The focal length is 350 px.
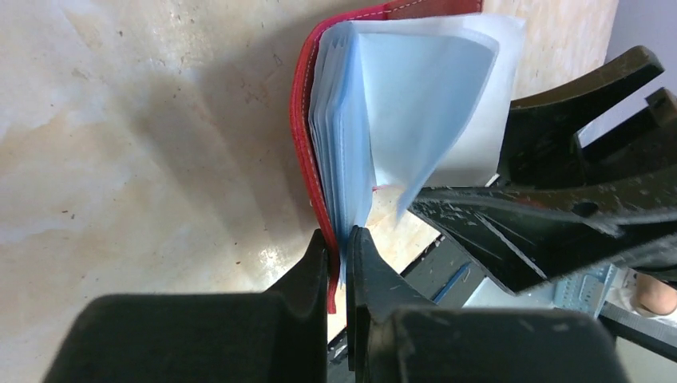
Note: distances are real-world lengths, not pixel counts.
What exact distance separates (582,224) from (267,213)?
5.71 inches

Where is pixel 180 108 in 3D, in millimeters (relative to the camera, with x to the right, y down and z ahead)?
(-58, -29, 121)

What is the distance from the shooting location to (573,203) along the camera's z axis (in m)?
0.14

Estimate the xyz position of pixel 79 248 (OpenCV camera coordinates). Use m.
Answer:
(-0.087, 0.019, 0.112)

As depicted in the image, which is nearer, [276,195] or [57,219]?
[57,219]

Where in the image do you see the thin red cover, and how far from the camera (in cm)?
(302, 136), 12.1 cm

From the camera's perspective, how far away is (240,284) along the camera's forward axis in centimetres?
16.2

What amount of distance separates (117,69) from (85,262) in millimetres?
65

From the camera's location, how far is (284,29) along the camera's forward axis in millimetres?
140

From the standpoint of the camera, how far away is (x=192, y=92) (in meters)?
0.12

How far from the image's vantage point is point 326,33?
13.9 cm

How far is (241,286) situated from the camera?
16.3 cm

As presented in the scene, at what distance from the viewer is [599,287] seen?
2.219ft

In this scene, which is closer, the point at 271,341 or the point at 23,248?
the point at 271,341

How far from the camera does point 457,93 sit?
14.0 cm

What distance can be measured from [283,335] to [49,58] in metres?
0.10

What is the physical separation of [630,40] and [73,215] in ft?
2.43
